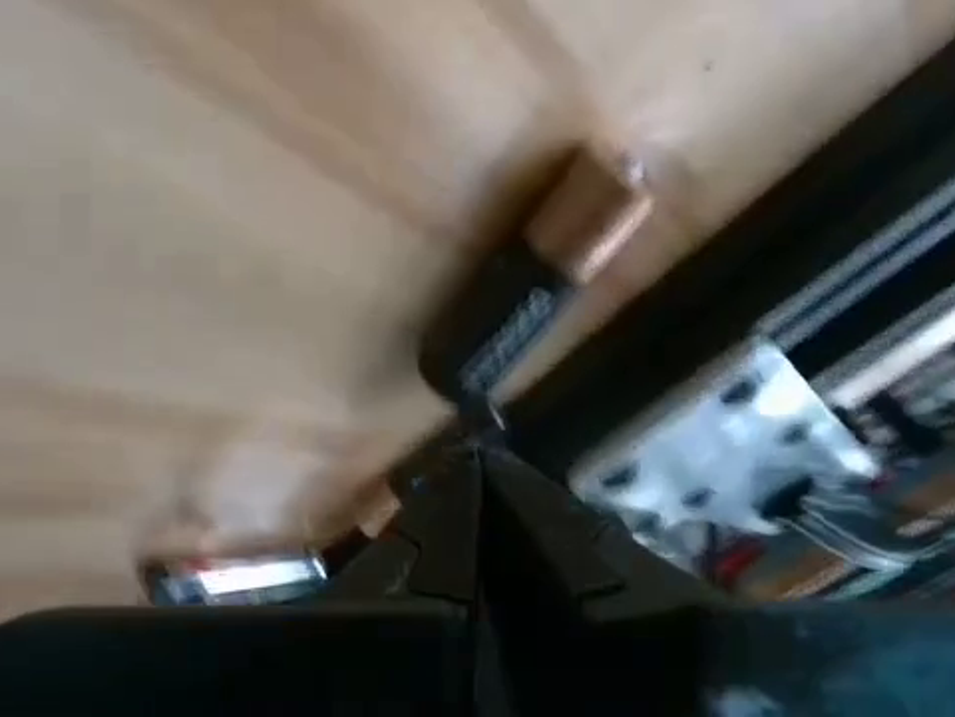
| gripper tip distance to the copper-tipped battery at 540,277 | 4 centimetres |
